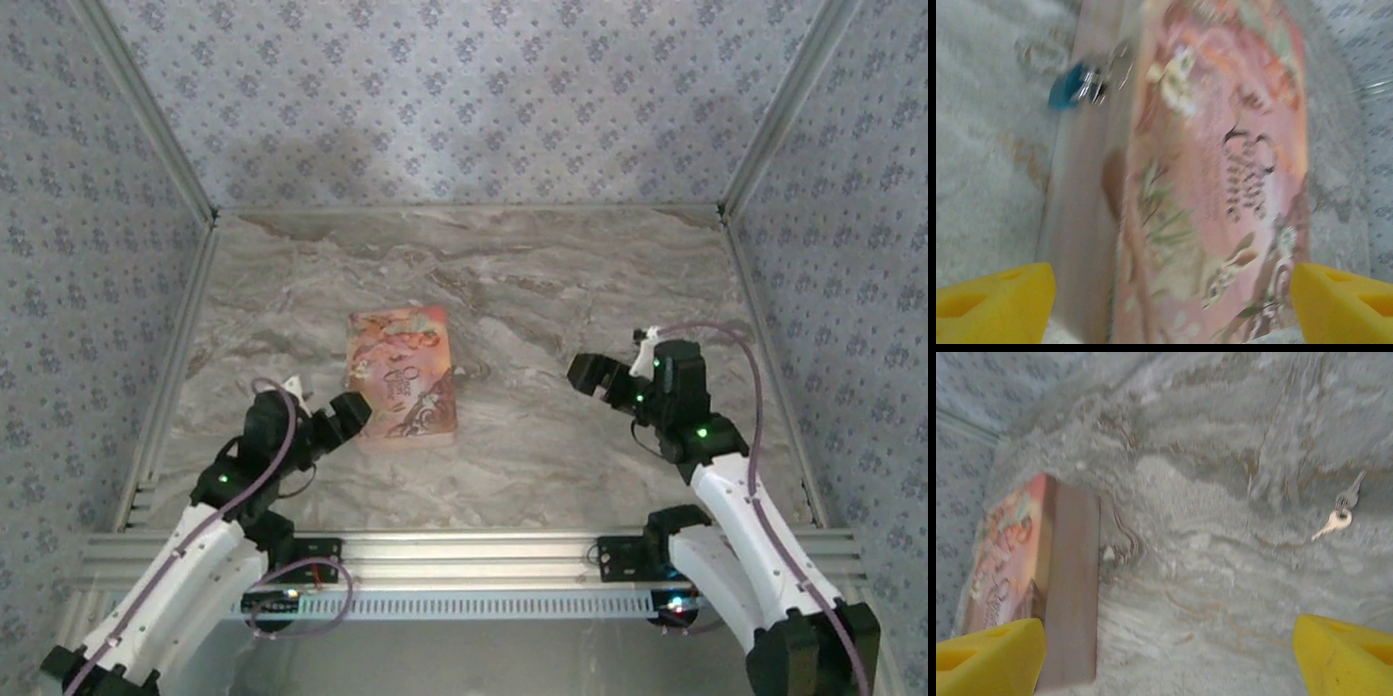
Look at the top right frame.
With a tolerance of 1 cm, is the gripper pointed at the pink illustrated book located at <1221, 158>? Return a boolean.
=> false
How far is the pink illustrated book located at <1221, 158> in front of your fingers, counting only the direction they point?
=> It's 7 cm.
